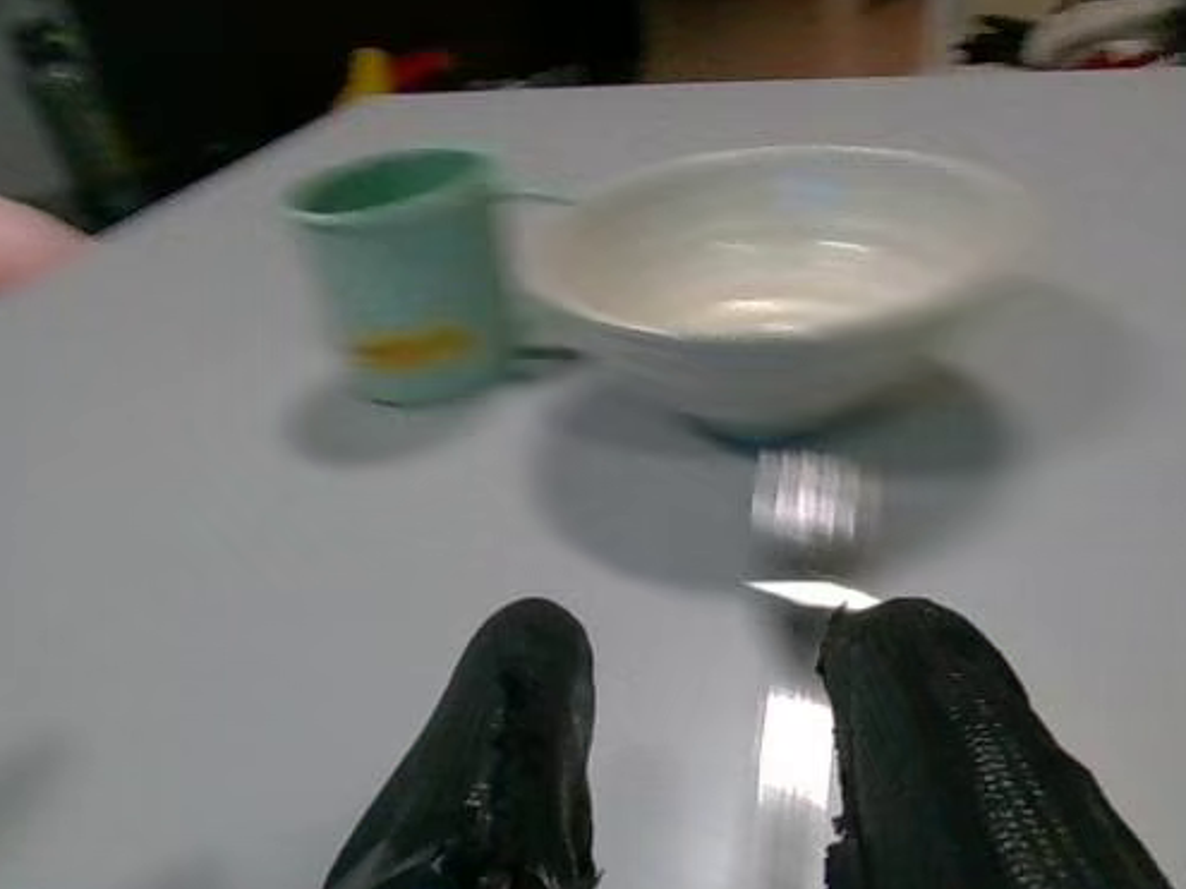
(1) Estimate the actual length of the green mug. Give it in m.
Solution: around 0.107 metres
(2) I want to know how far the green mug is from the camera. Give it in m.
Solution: around 0.359 metres
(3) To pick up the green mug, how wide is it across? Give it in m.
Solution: around 0.073 metres
